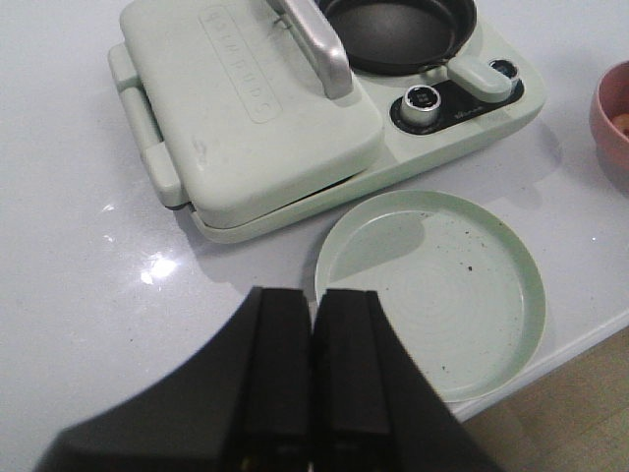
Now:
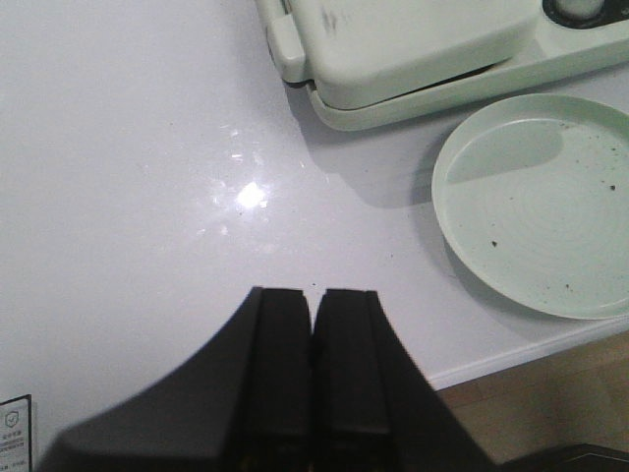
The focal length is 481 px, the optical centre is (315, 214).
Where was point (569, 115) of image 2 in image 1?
[427, 206]
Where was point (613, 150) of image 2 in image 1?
[467, 234]
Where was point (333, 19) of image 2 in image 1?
[203, 148]
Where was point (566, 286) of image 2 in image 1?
[443, 368]
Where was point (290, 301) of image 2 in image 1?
on the gripper
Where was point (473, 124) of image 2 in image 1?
[346, 223]
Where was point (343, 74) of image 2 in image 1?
[217, 200]
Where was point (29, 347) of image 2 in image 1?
out of view
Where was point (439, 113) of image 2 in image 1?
[317, 212]
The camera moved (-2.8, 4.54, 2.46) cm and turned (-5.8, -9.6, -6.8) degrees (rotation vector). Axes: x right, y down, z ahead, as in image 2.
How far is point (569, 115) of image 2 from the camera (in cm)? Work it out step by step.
In image 1: (427, 206)
Lens distortion: small
With the camera's turn undone = (427, 206) rotated by (5.8, 9.6, 6.8) degrees = (520, 174)
Parallax in y = 174 - 115 = 59 px
Pixels from centre = 174 - 214 = -40 px
Depth = (focal length × move down - pixels from centre × move ahead) / parallax = (481 × 4.54 - (-40) × 2.46) / 59 = (2183.74 - (-98.4)) / 59 = 2282.14 / 59 = 38.7 cm
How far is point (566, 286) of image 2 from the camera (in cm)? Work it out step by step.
In image 1: (443, 368)
Lens distortion: small
With the camera's turn undone = (443, 368) rotated by (5.8, 9.6, 6.8) degrees = (511, 342)
Parallax in y = 342 - 286 = 56 px
Pixels from centre = 342 - 214 = 128 px
Depth = (focal length × move down - pixels from centre × move ahead) / parallax = (481 × 4.54 - 128 × 2.46) / 56 = (2183.74 - 314.88) / 56 = 1868.86 / 56 = 33.4 cm
